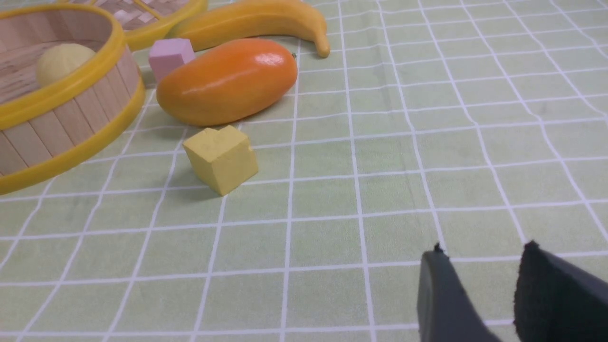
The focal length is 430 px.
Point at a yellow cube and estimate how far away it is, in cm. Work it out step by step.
Location: (220, 153)
Edge pixels: (206, 128), (239, 185)
Span in the image = √((239 − 206)² + (185 − 128)²) = 66 px
Physical span ≈ 4.9 cm
Depth = focal length × physical span / span in the image = 430 × 4.9 / 66 = 31.9 cm
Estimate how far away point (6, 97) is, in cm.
40.4
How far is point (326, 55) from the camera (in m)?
0.45
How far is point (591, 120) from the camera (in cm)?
34.1
